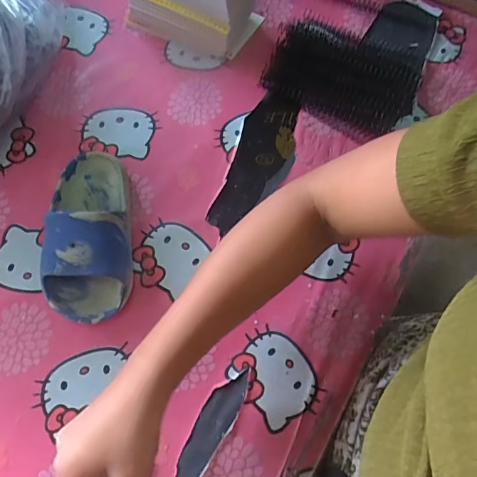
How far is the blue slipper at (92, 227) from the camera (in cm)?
44.1
